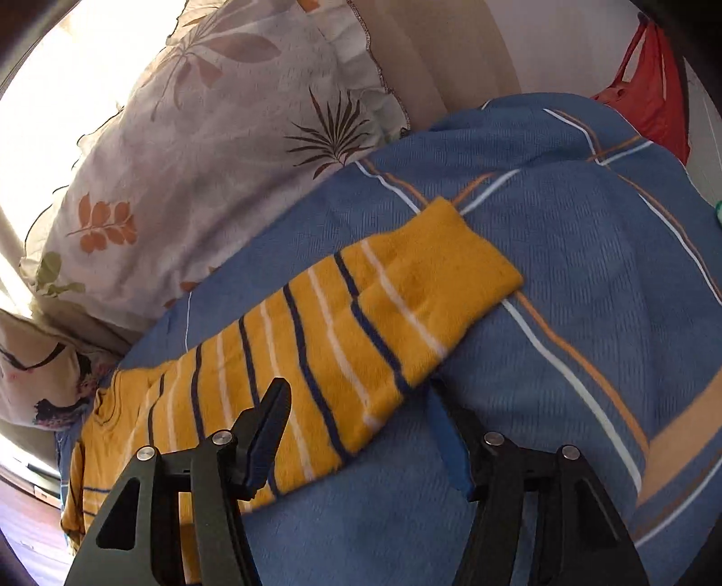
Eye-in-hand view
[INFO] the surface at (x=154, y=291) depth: 9.6 inches
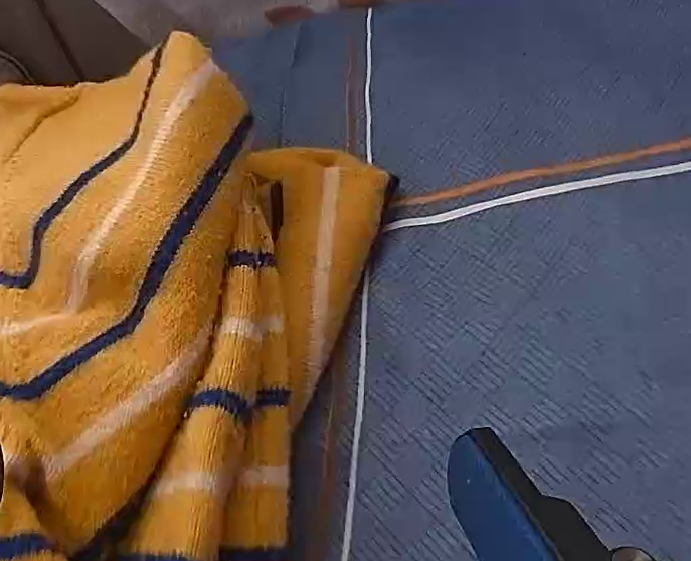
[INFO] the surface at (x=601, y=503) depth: 5.5 inches
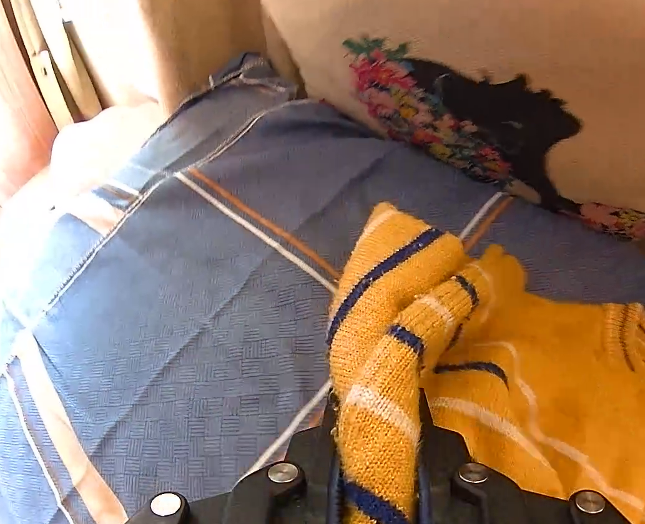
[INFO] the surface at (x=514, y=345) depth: 7.1 inches
